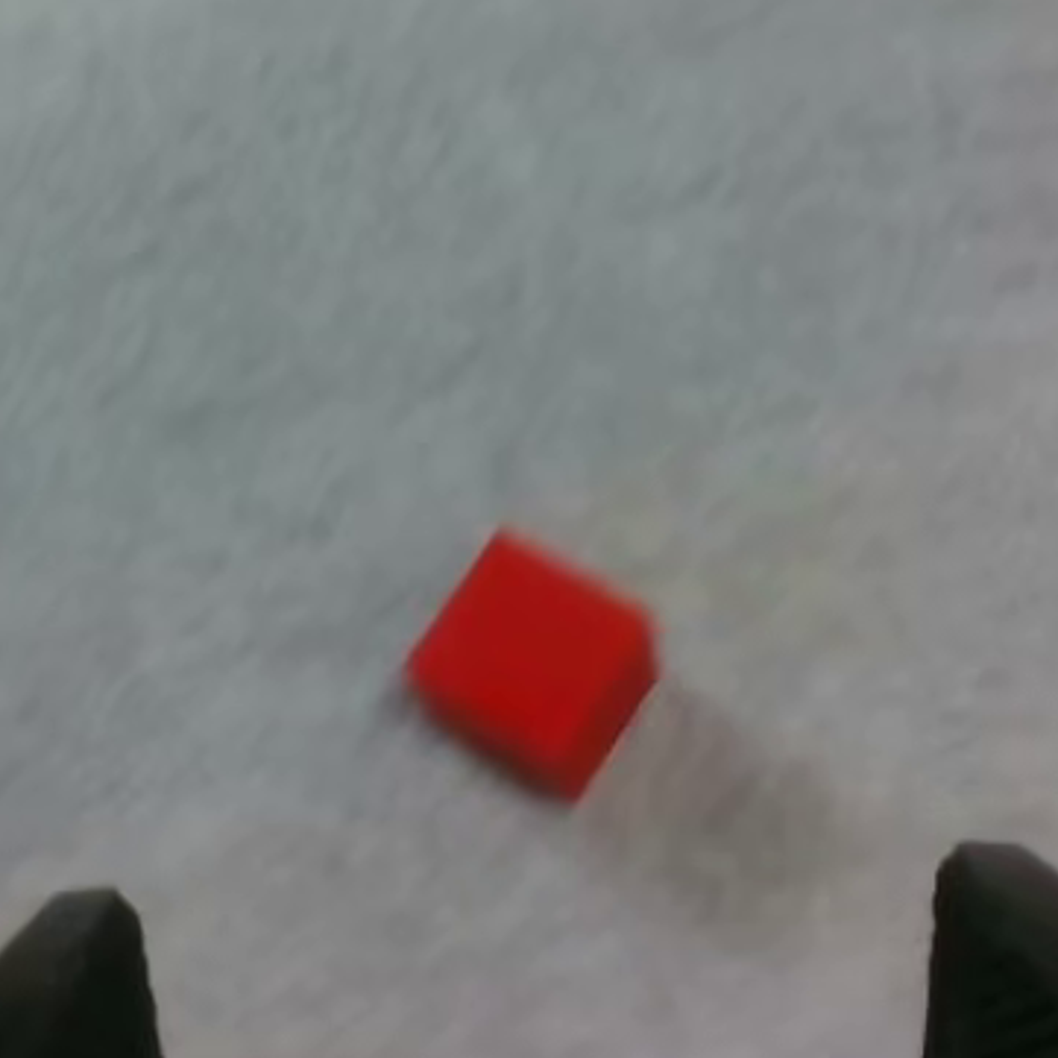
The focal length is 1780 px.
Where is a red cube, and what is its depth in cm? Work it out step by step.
Location: (531, 663)
Opposite edges: (447, 601), (626, 723)
Size in the image = √((626 − 447)² + (723 − 601)²) = 217 px
True size ≈ 4.8 cm
Distance = focal length × true size / size in the image = 1780 × 4.8 / 217 = 39.4 cm
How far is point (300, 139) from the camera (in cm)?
49.0
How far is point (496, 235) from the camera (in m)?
0.47
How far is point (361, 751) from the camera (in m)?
0.41
